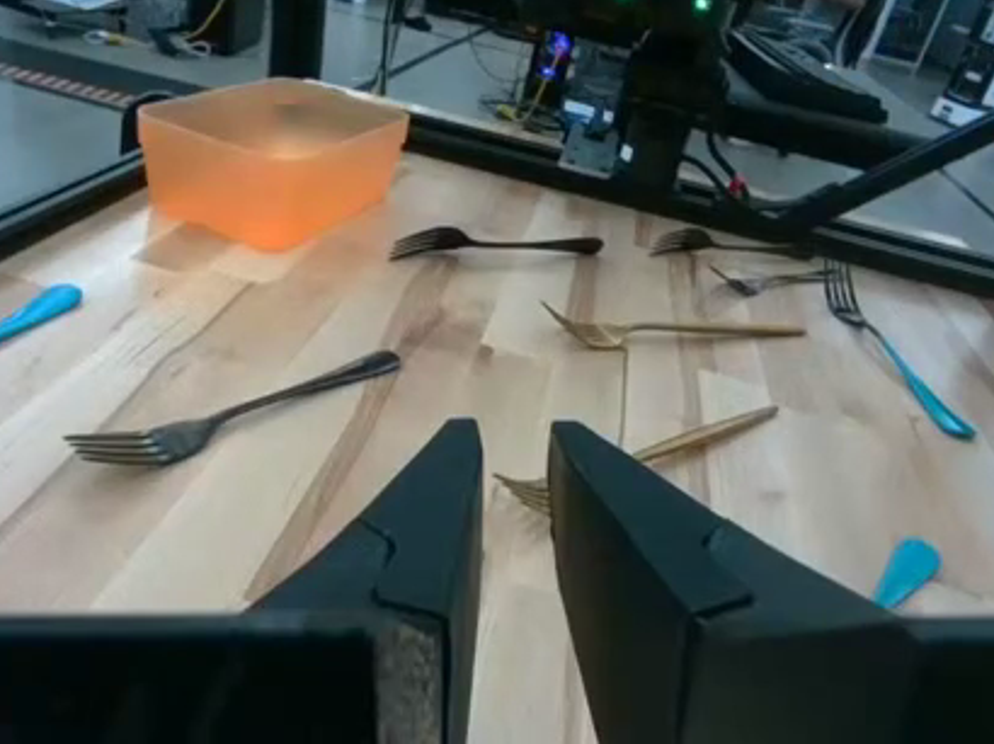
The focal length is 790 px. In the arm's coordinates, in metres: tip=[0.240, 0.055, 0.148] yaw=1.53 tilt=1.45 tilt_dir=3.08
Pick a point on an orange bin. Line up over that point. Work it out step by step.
Orange bin: pixel (280, 178)
Spot straight below the gripper: below the image
Offset right in the image ≈ -0.101 m
Offset up in the image ≈ 0.397 m
Image right, in the arm's axes = (cos(yaw), sin(yaw)) = (cos(1.53), sin(1.53)) = (0.041, 0.999)
Image up, in the arm's axes = (-sin(yaw), cos(yaw)) = (-0.999, 0.041)
Move = offset right · image right + offset up · image up = -0.101 · (0.041, 0.999) + 0.397 · (-0.999, 0.041) = (-0.401, -0.085) m
New position = tip + move = (0.240, 0.055) + (-0.401, -0.085) = (-0.161, -0.030) m
Distance to move = √((-0.401)² + (-0.085)²) = 0.410 m
Lined up before moving (within 0.02 m)? 0.410 ≥ 0.02, so no
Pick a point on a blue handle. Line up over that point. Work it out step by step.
Blue handle: pixel (59, 299)
Spot straight below the gripper: below the image
Offset right in the image ≈ -0.192 m
Offset up in the image ≈ 0.280 m
Image right, in the arm's axes = (cos(yaw), sin(yaw)) = (cos(1.53), sin(1.53)) = (0.041, 0.999)
Image up, in the arm's axes = (-sin(yaw), cos(yaw)) = (-0.999, 0.041)
Move = offset right · image right + offset up · image up = -0.192 · (0.041, 0.999) + 0.280 · (-0.999, 0.041) = (-0.288, -0.180) m
New position = tip + move = (0.240, 0.055) + (-0.288, -0.180) = (-0.048, -0.125) m
Distance to move = √((-0.288)² + (-0.180)²) = 0.340 m
Lined up before moving (within 0.02 m)? 0.340 ≥ 0.02, so no
